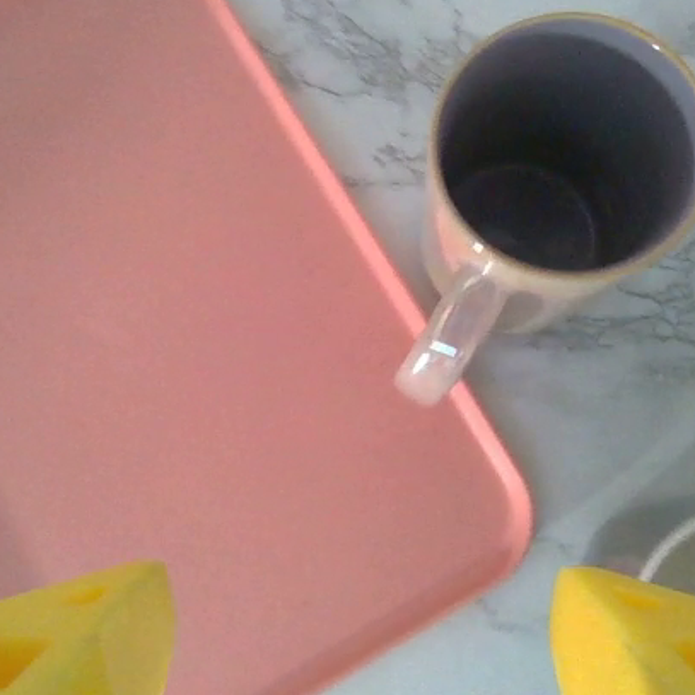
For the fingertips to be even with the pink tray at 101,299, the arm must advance 23.1 cm.
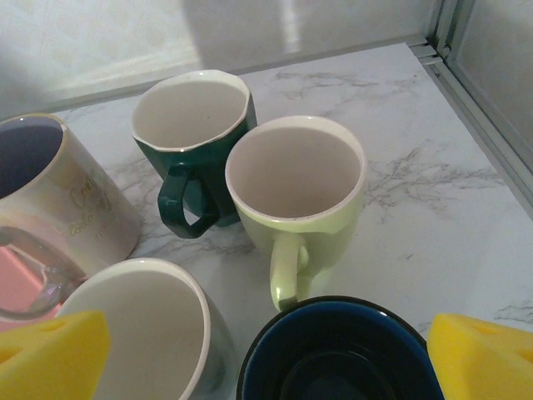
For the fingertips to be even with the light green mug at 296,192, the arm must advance 16.0 cm.
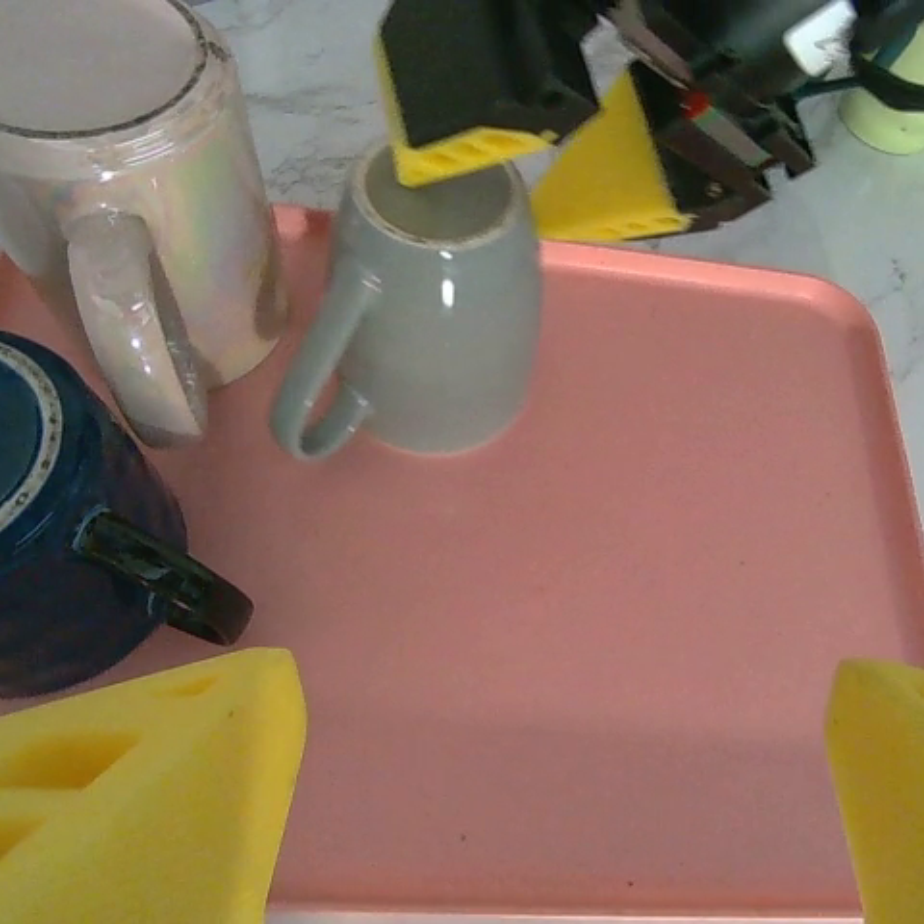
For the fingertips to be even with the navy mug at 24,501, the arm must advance 8.3 cm.
